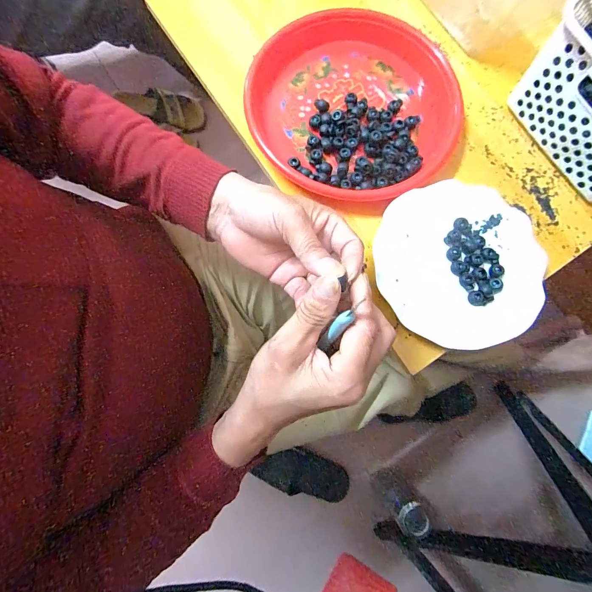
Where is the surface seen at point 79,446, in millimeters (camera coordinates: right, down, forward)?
(-208, 145, 309)

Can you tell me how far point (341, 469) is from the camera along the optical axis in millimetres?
757

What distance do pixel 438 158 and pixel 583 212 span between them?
191 mm

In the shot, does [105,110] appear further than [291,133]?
No

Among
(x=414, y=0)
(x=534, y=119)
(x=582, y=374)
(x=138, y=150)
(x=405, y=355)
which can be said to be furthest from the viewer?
(x=582, y=374)

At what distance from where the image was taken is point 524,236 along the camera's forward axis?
0.36 meters

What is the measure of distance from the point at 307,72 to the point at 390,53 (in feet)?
0.37

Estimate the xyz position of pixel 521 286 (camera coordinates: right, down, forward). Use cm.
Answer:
(24.7, -1.0, 35.2)

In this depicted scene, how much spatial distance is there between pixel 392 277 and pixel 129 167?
28.0 cm

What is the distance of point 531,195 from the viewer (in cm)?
39.2

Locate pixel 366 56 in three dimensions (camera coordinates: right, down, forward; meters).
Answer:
(0.091, -0.310, 0.417)

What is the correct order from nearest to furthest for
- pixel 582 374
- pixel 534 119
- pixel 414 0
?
pixel 534 119, pixel 414 0, pixel 582 374

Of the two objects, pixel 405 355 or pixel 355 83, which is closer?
pixel 405 355

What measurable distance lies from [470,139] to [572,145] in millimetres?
105

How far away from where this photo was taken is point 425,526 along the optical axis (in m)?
0.61

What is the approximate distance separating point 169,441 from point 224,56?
479mm

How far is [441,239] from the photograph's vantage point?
37.1 centimetres

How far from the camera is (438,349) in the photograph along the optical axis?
35.8cm

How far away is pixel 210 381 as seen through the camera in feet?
1.21

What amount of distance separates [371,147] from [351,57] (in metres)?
0.14

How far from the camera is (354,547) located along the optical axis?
2.674 feet

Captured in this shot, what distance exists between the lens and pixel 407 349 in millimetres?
351

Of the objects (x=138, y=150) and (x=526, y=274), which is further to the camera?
(x=526, y=274)
